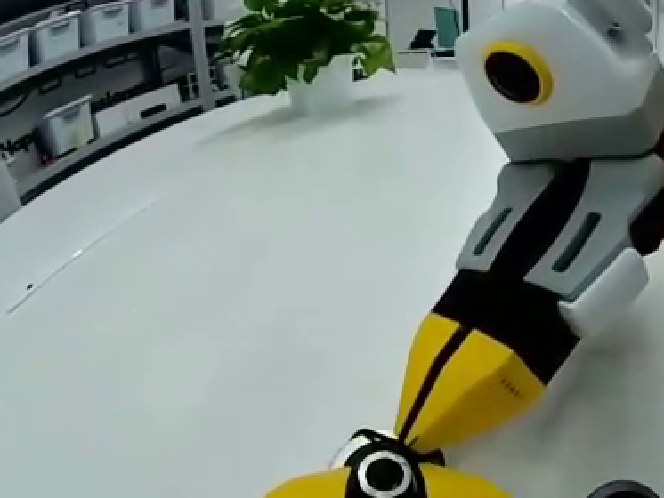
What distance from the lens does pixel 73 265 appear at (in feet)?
1.13

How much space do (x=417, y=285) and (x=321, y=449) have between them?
0.12 m

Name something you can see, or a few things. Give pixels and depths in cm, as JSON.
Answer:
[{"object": "small metal wheel", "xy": [381, 479], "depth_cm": 11.1}]

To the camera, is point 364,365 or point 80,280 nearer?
point 364,365

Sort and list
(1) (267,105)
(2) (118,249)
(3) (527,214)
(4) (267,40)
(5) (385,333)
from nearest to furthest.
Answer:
(3) (527,214) → (5) (385,333) → (2) (118,249) → (4) (267,40) → (1) (267,105)

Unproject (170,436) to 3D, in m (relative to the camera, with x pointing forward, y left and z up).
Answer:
(0.157, 0.084, -0.088)

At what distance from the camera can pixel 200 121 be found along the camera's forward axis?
3.270ft

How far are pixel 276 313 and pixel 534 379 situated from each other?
0.525ft

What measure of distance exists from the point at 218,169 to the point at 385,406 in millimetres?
451

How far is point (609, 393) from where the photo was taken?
136mm

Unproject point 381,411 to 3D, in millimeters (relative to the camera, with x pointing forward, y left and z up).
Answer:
(156, -21, -73)

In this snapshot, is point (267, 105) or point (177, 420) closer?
point (177, 420)

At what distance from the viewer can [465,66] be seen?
128 millimetres

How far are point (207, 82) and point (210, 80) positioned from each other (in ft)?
0.73

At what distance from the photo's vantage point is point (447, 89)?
0.99 metres

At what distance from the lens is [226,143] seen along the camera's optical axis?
66.7 centimetres

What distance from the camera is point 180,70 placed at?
252.7 centimetres

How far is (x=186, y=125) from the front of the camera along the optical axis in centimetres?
101.6
